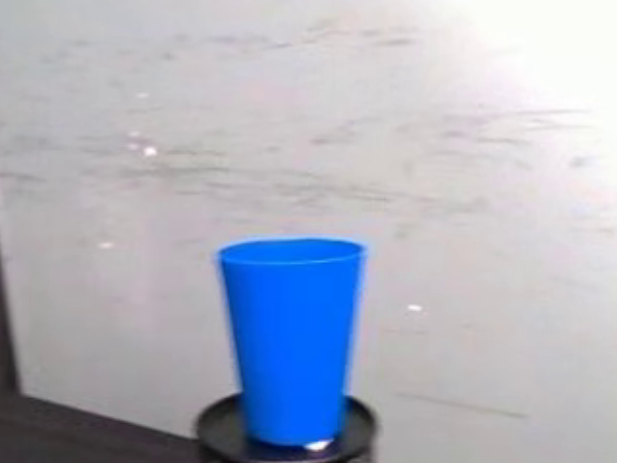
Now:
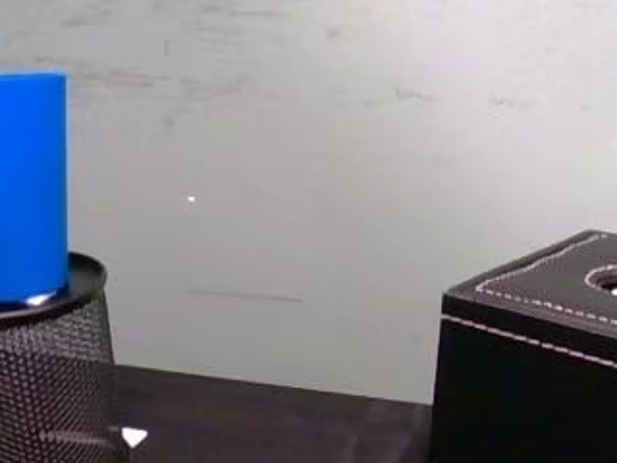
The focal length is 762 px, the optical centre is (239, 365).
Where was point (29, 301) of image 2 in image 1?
[308, 447]
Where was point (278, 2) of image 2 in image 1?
[524, 131]
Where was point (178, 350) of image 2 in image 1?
[388, 449]
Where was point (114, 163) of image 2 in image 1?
hidden
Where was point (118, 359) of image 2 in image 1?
hidden
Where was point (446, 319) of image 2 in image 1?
out of view
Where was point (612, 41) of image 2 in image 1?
out of view
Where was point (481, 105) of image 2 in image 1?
out of view
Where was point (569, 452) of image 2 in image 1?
out of view
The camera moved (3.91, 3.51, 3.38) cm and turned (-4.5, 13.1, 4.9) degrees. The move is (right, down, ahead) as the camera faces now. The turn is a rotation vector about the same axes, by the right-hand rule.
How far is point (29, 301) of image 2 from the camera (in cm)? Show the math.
Match in image 1: (308, 447)
Lens distortion: small
With the camera's turn undone = (308, 447) rotated by (4.5, -13.1, -4.9) degrees = (137, 388)
Shift in x = 137 - 29 = 108 px
Pixels from centre = 137 - 239 = -102 px
Depth = (focal length × move right - pixels from centre × move ahead) / shift = (762 × 3.91 - (-102) × 3.38) / 108 = (2979.42 - (-344.76)) / 108 = 3324.18 / 108 = 30.8 cm
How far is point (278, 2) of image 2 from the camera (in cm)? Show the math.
Match in image 1: (524, 131)
Lens distortion: small
With the camera's turn undone = (524, 131) rotated by (4.5, -13.1, -4.9) degrees = (321, 62)
Shift in y = 62 - 2 = 60 px
Pixels from centre = 62 - 365 = -303 px
Depth = (focal length × move down - pixels from centre × move ahead) / shift = (762 × 3.51 - (-303) × 3.38) / 60 = (2674.62 - (-1024.14)) / 60 = 3698.76 / 60 = 61.6 cm
